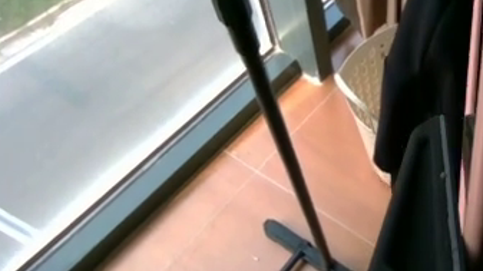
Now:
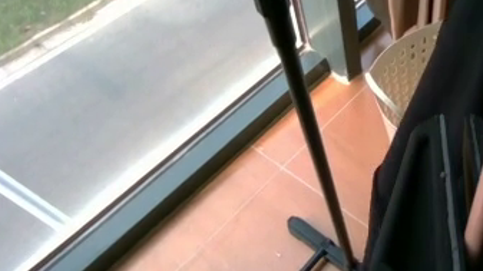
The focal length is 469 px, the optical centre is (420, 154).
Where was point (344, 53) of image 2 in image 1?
[315, 54]
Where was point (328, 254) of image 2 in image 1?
[306, 255]
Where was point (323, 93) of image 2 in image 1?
[294, 95]
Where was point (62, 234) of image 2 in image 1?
[31, 248]
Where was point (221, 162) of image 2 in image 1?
[194, 168]
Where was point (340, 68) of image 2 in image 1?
[311, 69]
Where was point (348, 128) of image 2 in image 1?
[322, 128]
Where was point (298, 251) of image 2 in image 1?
[276, 254]
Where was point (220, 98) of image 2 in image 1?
[189, 102]
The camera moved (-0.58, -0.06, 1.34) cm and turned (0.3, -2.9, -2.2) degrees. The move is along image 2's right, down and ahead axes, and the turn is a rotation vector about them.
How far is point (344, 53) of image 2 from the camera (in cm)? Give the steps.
In image 1: (315, 54)
Lens distortion: small
With the camera's turn undone = (315, 54) rotated by (-0.3, 2.9, 2.2) degrees = (344, 54)
Parallax in y = 54 − 53 = 1 px, too small to triangulate
Estimated depth ≈ 146.8 cm
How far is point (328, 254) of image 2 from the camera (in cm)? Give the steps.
In image 1: (306, 255)
Lens distortion: small
With the camera's turn undone = (306, 255) rotated by (-0.3, 2.9, 2.2) degrees = (327, 252)
Parallax in y = 252 − 254 = -2 px, too small to triangulate
Estimated depth ≈ 112.3 cm
